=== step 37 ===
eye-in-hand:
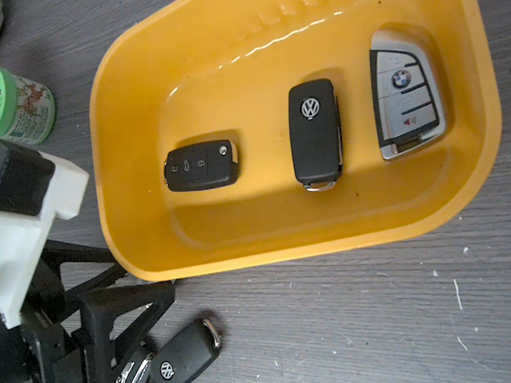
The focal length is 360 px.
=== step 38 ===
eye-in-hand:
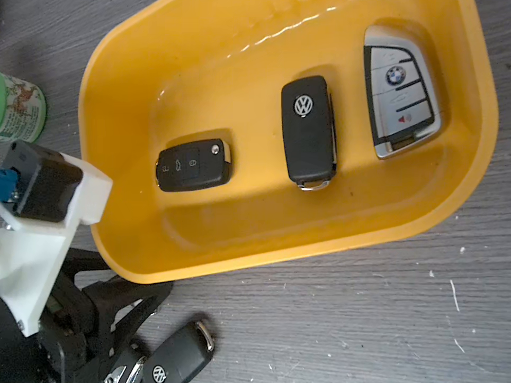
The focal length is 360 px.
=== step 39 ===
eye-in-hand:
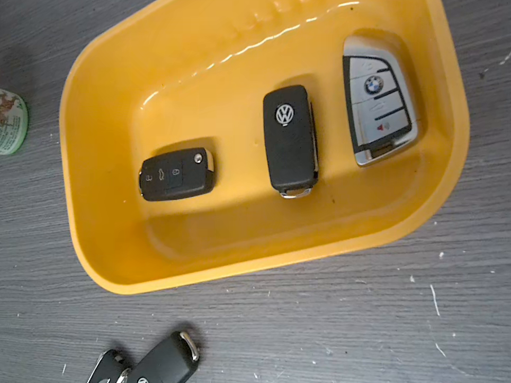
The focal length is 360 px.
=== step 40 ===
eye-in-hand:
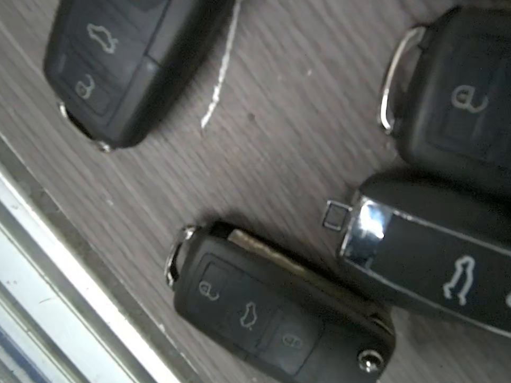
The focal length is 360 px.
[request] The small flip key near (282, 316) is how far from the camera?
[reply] 9.4 cm
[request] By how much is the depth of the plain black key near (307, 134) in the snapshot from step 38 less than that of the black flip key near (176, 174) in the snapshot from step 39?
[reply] 3.6 cm
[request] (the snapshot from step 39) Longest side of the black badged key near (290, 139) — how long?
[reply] 6.6 cm
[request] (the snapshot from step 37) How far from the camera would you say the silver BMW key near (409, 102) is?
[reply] 21.1 cm
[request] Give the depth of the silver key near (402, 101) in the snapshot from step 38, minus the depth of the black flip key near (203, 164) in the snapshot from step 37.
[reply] -6.6 cm
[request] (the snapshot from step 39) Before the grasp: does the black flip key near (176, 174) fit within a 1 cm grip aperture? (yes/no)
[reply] No
